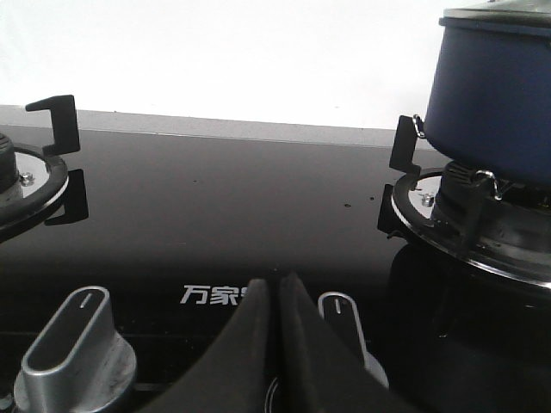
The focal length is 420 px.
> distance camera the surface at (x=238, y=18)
50.0 cm
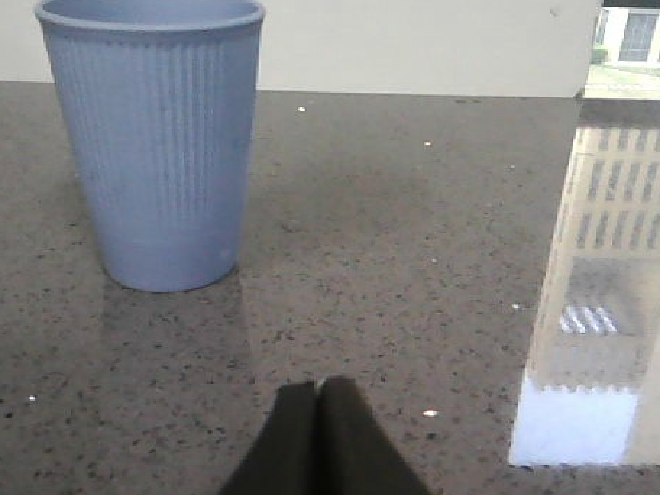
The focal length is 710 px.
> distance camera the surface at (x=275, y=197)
38.1 cm
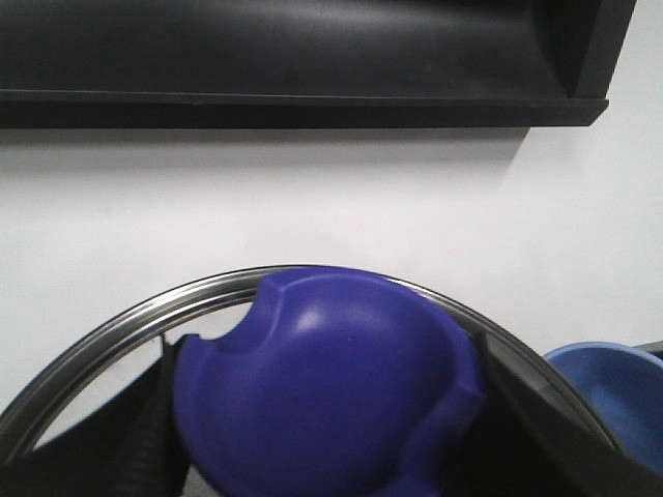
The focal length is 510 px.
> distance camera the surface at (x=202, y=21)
31.6 cm
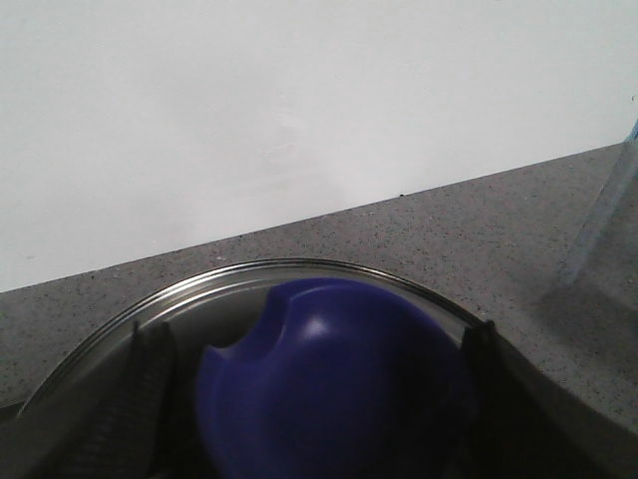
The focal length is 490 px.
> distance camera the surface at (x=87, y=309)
34.6 cm
